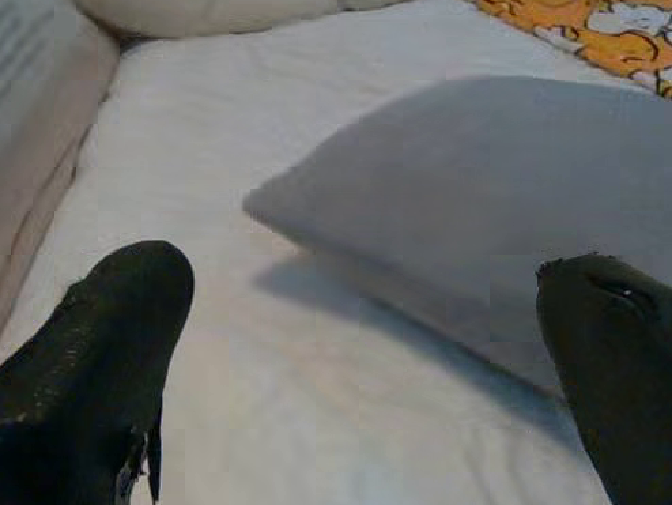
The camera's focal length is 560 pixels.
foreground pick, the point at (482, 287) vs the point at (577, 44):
point at (482, 287)
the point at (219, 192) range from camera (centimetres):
57.6
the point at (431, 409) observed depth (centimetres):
34.8
